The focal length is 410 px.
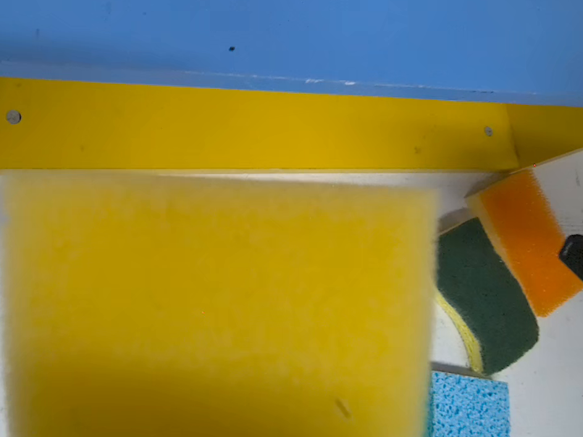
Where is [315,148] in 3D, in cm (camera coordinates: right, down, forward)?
(1.7, -5.5, 36.4)

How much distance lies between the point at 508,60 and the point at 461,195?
17.9 centimetres

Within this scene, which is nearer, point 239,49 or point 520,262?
point 239,49

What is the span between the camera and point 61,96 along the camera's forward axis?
0.277m

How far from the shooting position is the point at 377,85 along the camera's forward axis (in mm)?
229

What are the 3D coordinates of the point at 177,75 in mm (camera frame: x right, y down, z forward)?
(-52, -61, 183)

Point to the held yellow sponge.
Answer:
(214, 354)

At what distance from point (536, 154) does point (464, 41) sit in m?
0.229

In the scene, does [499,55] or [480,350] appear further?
[480,350]

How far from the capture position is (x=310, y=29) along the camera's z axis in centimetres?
21.6

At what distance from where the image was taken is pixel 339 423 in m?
0.068

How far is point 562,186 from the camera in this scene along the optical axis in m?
0.498

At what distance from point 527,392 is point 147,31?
1.395 feet

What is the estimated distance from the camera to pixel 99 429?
59 mm

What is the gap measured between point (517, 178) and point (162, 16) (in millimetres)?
375

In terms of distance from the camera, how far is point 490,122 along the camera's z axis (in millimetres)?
456

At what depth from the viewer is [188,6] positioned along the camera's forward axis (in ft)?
0.621

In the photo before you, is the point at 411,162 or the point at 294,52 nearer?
the point at 294,52
